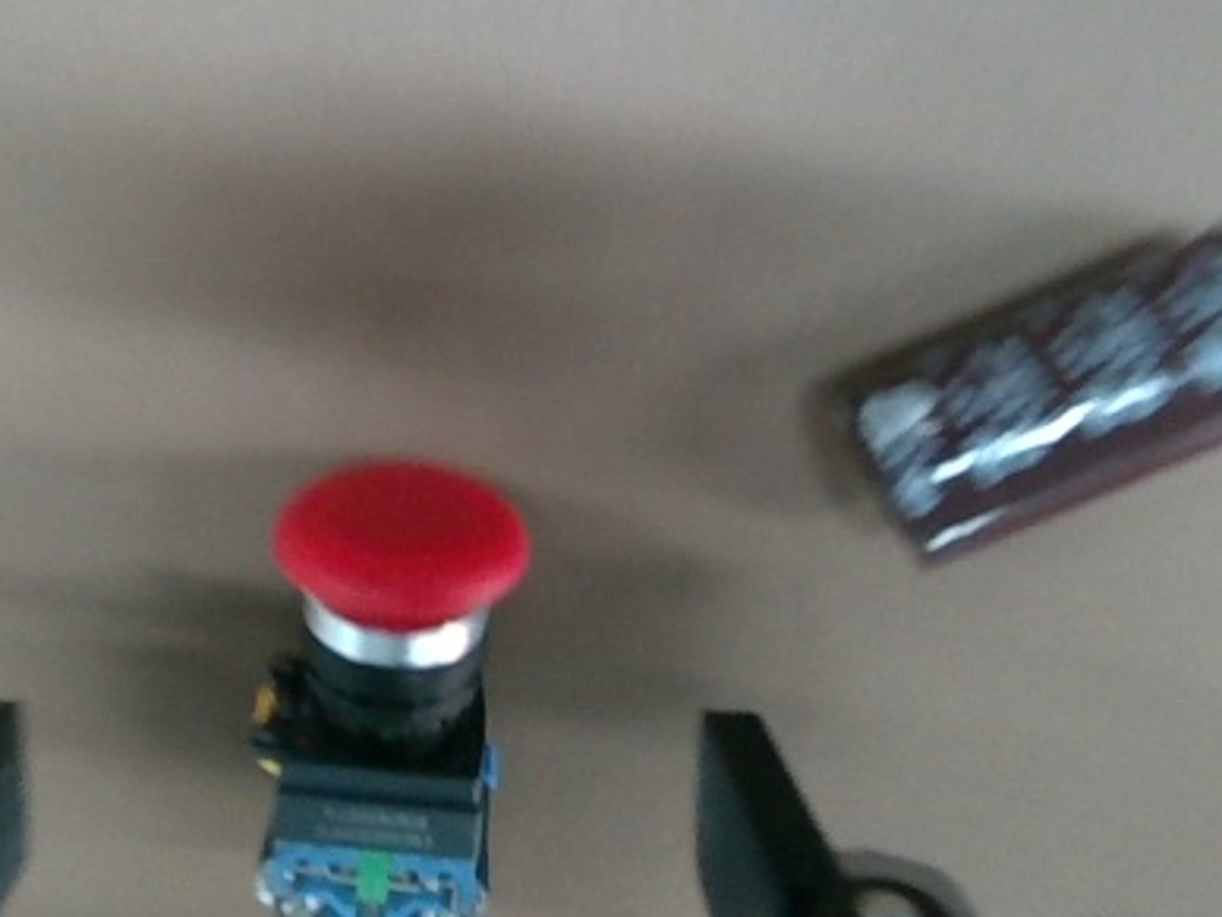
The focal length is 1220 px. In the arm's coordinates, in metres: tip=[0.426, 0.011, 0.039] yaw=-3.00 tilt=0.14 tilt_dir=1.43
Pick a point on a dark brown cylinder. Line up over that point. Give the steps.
Dark brown cylinder: pixel (1091, 389)
Spot straight below the gripper: (382, 673)
Offset right in the image ≈ 0.099 m
Offset up in the image ≈ 0.043 m
Image right, in the arm's axes = (cos(yaw), sin(yaw)) = (cos(-3.00), sin(-3.00)) = (-0.990, -0.141)
Image up, in the arm's axes = (-sin(yaw), cos(yaw)) = (0.141, -0.990)
Move = offset right * image right + offset up * image up = 0.099 * (-0.990, -0.141) + 0.043 * (0.141, -0.990) = (-0.092, -0.057) m
New position = tip + move = (0.426, 0.011) + (-0.092, -0.057) = (0.334, -0.046) m
Length of the move = sqrt((-0.092)^2 + (-0.057)^2) = 0.108 m
Lined up before the move (within 0.02 m)? 0.108 >= 0.02, so no
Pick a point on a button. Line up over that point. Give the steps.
Button: pixel (388, 713)
Spot straight below the gripper: (382, 673)
Offset right in the image ≈ 0.001 m
Offset up in the image ≈ -0.008 m
Image right, in the arm's axes = (cos(yaw), sin(yaw)) = (cos(-3.00), sin(-3.00)) = (-0.990, -0.141)
Image up, in the arm's axes = (-sin(yaw), cos(yaw)) = (0.141, -0.990)
Move = offset right * image right + offset up * image up = 0.001 * (-0.990, -0.141) + (-0.008) * (0.141, -0.990) = (-0.002, 0.008) m
New position = tip + move = (0.426, 0.011) + (-0.002, 0.008) = (0.424, 0.019) m
Length of the move = sqrt((-0.002)^2 + 0.008^2) = 0.008 m
Lined up before the move (within 0.02 m)? 0.008 < 0.02, so yes
